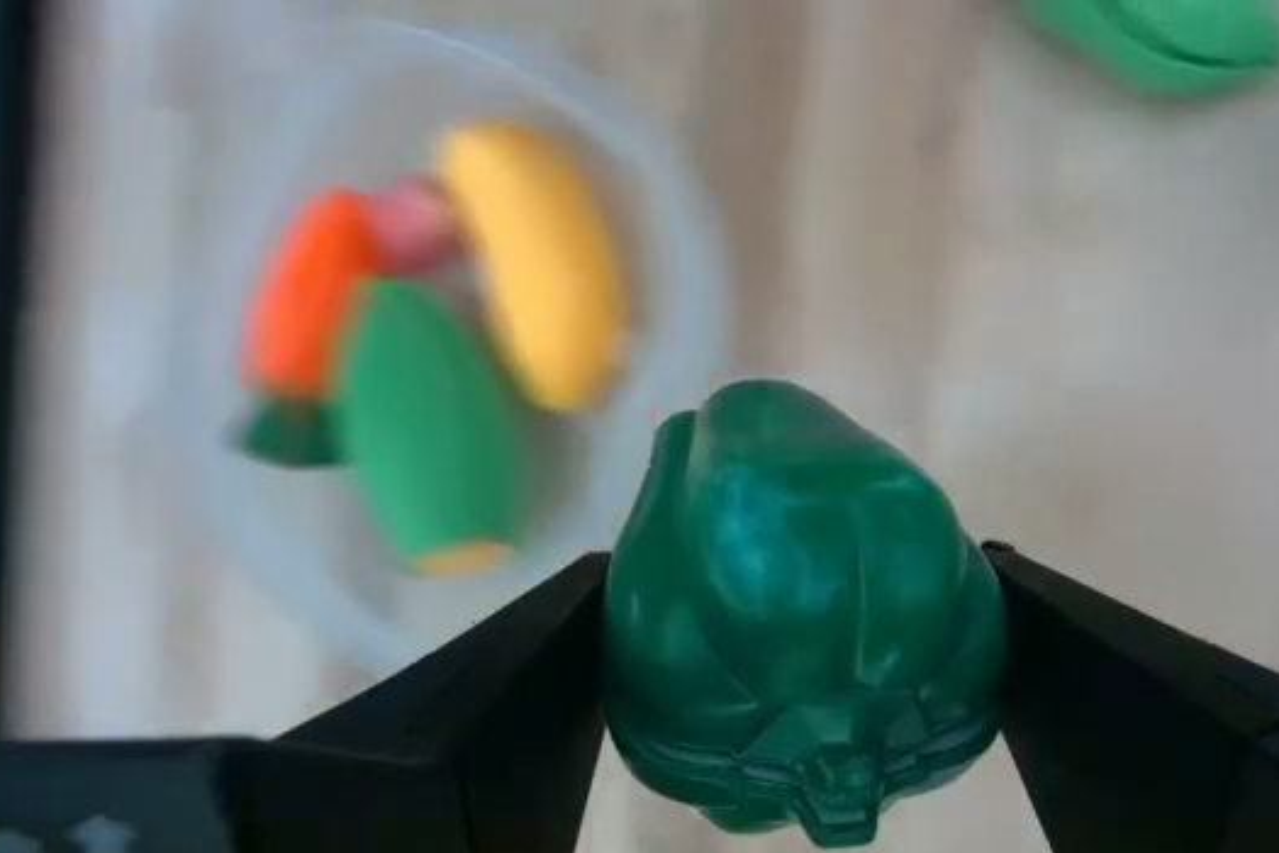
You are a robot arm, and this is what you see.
### With scissors working down from the picture's top, which of the dark green toy pepper at column 810, row 620 or the yellow banana do they reach first?
the yellow banana

### Subtracting the camera distance of the yellow banana from that of the dark green toy pepper at column 810, row 620, is the result positive or negative?
negative

### After a 180-degree roll of the camera about its lens axis, is the dark green toy pepper at column 810, row 620 pictured to the right or left of the yellow banana?
left

### If x runs from the photo's left edge rightward, is the yellow banana's x minus the dark green toy pepper at column 810, row 620's x negative?
yes

### If objects in the photo were listed from top to bottom, which of the yellow banana or the dark green toy pepper at column 810, row 620 would come later?
the dark green toy pepper

